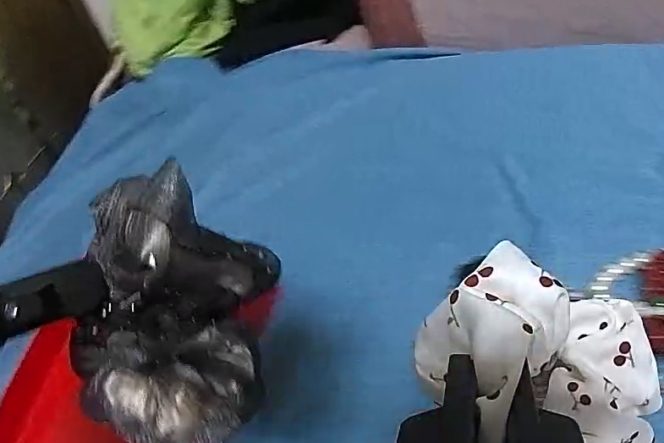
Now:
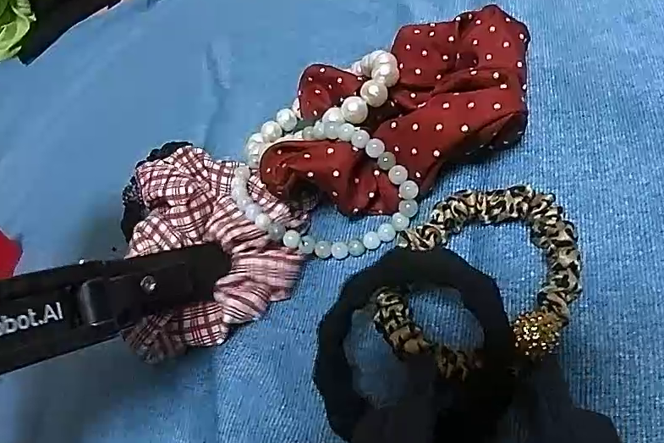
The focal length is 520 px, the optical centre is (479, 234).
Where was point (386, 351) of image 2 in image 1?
out of view
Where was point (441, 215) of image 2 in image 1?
out of view
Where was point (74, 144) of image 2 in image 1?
[332, 197]
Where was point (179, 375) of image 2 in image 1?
out of view
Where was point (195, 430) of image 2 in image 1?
out of view
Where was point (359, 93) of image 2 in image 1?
out of view
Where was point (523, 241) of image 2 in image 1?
out of view
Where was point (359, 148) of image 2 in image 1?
out of view
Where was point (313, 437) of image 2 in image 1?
out of view
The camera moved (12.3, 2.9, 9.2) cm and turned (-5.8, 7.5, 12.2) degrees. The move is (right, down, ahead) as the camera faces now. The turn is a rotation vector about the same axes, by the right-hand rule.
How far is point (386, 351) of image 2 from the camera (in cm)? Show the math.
In image 1: out of view, so can't triangulate
Estimated depth: about 14.1 cm
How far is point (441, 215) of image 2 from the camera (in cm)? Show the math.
In image 1: out of view, so can't triangulate
Estimated depth: about 15.7 cm
